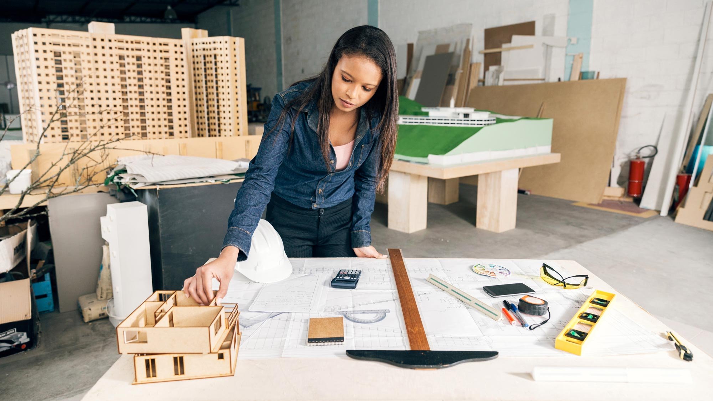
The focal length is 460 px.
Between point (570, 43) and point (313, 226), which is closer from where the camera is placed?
point (313, 226)

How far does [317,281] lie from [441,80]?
5540 mm

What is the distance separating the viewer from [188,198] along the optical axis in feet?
7.31

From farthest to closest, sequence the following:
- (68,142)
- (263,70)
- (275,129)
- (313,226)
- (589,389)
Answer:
(263,70) > (68,142) > (313,226) > (275,129) > (589,389)

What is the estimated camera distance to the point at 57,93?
2.49 meters

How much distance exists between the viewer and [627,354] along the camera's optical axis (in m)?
0.89

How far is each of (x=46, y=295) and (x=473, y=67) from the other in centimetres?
535

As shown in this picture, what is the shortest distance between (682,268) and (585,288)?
2319 millimetres

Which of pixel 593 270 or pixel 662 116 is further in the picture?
pixel 662 116

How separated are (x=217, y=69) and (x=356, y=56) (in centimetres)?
194

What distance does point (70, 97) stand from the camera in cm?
247

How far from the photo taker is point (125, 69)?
104 inches

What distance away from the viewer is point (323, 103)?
1363 millimetres

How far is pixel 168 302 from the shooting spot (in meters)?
0.88

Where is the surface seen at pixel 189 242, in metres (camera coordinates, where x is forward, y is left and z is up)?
(2.26, 0.82, -0.21)

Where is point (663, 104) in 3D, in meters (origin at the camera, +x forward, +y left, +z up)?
(4.44, -2.98, 0.93)

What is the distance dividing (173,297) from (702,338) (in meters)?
2.30

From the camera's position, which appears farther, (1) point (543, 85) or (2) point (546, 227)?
(1) point (543, 85)

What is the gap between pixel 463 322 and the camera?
1004 mm

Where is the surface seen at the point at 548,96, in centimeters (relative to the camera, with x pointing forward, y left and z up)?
(519, -218, 118)

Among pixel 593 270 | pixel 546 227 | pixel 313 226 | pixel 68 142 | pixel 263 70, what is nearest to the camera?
pixel 313 226

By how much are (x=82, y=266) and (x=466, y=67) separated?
519 centimetres

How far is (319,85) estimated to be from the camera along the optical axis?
136 cm
